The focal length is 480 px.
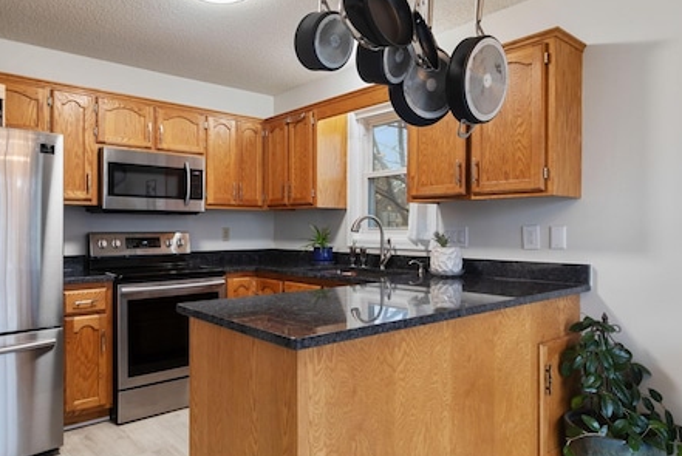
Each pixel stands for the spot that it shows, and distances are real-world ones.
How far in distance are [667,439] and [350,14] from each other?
2.12 meters

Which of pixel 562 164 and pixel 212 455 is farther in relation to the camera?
pixel 562 164

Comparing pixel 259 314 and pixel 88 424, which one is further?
pixel 88 424

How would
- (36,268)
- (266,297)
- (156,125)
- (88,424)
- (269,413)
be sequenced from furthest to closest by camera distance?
1. (156,125)
2. (88,424)
3. (36,268)
4. (266,297)
5. (269,413)

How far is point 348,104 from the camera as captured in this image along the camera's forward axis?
348 centimetres

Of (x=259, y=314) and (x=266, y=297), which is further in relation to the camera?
(x=266, y=297)

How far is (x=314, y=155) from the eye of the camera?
147 inches

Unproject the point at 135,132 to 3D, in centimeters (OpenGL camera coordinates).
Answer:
(-147, 68, -330)

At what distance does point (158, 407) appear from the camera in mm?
3002

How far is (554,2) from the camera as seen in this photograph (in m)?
2.71

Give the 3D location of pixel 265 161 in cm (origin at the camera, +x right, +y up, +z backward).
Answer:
(-67, 57, -412)

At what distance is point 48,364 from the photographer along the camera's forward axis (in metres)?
2.39

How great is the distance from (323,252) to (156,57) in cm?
194

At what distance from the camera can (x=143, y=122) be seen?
11.0 ft

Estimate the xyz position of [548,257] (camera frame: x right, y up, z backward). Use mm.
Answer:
(1073, -158, -2701)

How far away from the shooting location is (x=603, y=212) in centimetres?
252

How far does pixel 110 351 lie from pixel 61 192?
1.04 meters

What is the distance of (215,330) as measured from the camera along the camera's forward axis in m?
1.49

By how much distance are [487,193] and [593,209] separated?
50cm

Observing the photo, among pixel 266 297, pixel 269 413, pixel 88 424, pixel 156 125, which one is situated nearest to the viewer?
pixel 269 413

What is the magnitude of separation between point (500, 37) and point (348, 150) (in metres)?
1.33

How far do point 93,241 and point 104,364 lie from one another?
0.93 m

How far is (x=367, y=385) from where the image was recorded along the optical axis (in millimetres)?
1414
